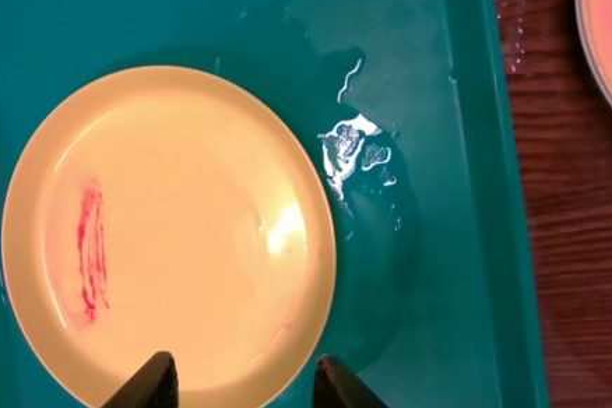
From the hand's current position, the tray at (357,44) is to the right.
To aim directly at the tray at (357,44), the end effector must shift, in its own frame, up.
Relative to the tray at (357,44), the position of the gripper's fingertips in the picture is lower.
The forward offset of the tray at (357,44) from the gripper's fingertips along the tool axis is 16.2 cm.
